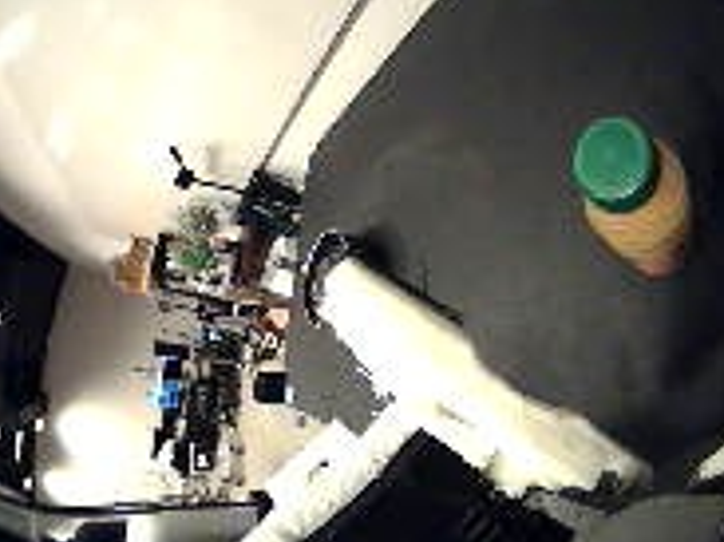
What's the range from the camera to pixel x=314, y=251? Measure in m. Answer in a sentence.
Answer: From where the picture was taken, pixel x=314, y=251 is about 0.672 m away.
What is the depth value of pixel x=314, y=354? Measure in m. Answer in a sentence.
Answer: From the look of it, pixel x=314, y=354 is 0.771 m from the camera.
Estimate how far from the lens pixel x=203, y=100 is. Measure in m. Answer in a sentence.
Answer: The distance between the lens and pixel x=203, y=100 is 0.864 m.
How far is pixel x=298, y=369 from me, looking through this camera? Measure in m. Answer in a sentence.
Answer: The camera is separated from pixel x=298, y=369 by 0.831 m.
